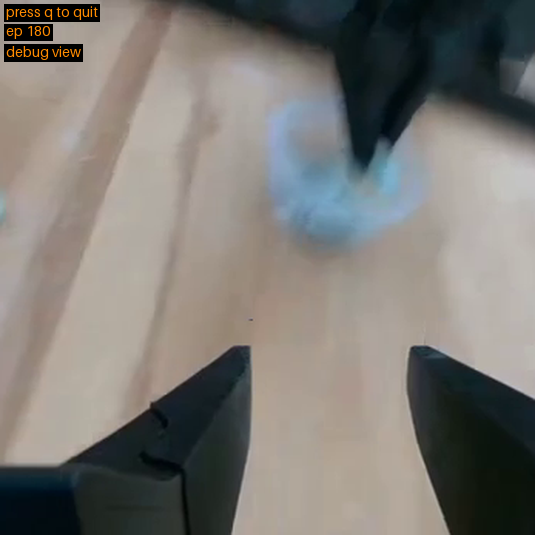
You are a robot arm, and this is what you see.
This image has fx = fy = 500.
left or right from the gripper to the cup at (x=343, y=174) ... Right
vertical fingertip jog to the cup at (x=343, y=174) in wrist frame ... Up: 0.6cm
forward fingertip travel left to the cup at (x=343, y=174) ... 22.7cm
